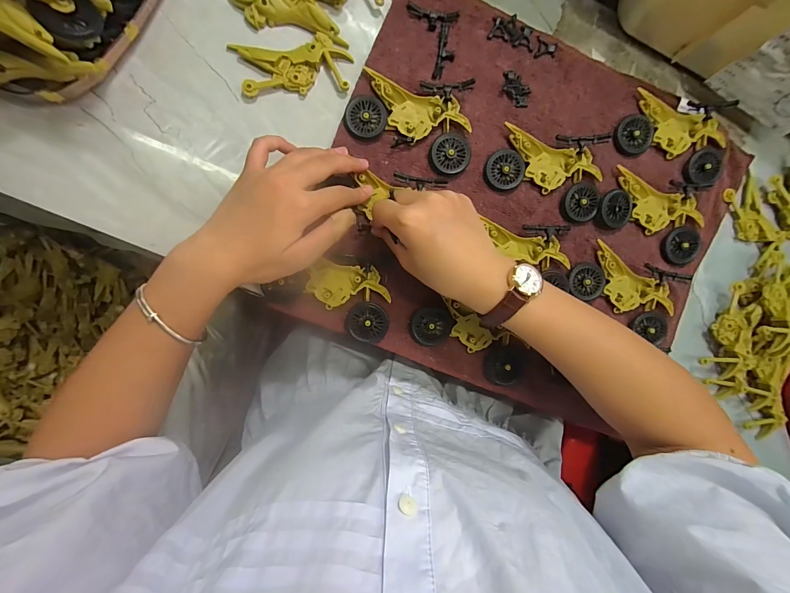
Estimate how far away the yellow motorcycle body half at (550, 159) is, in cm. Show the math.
Edges: (512, 145), (602, 176)
Real size ≈ 9.1 cm
Size in pixels = √((602 − 512)² + (176 − 145)²) = 95 px
Focal length ≈ 340 px
Distance from the camera = focal length × real size ÷ size in pixels = 340 × 9.1 ÷ 95 = 32.6 cm
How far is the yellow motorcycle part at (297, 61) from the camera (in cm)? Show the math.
Edges: (227, 45), (348, 87)
Real size ≈ 11.4 cm
Size in pixels = √((348 − 227)² + (87 − 45)²) = 128 px
Distance from the camera = focal length × real size ÷ size in pixels = 340 × 11.4 ÷ 128 = 30.3 cm
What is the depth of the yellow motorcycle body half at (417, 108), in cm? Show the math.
Edges: (363, 68), (471, 131)
Real size ≈ 11.4 cm
Size in pixels = √((471 − 363)² + (131 − 68)²) = 125 px
Distance from the camera = focal length × real size ÷ size in pixels = 340 × 11.4 ÷ 125 = 31.0 cm
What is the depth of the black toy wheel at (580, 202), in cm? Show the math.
Edges: (581, 181), (581, 223)
Real size ≈ 4.0 cm
Size in pixels = 223 − 181 = 42 px
Distance from the camera = focal length × real size ÷ size in pixels = 340 × 4.0 ÷ 42 = 32.4 cm
